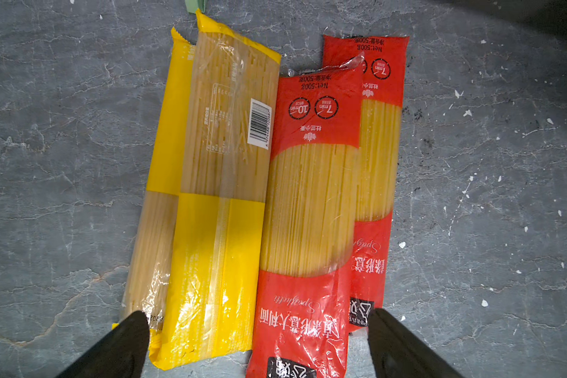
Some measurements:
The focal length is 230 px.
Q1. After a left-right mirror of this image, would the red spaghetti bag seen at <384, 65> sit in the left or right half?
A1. left

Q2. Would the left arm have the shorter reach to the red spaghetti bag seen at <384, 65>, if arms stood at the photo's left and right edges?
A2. no

